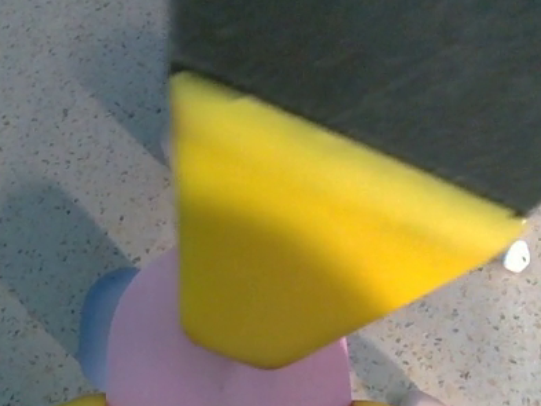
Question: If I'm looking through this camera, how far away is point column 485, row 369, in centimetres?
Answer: Roughly 24.4 cm.

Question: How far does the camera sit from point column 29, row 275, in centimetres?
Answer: Roughly 27.6 cm.

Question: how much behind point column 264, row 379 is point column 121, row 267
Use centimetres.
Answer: Roughly 19.5 cm.

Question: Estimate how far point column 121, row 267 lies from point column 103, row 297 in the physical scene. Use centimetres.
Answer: Roughly 3.9 cm.

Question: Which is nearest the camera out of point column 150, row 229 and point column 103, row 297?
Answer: Point column 103, row 297.

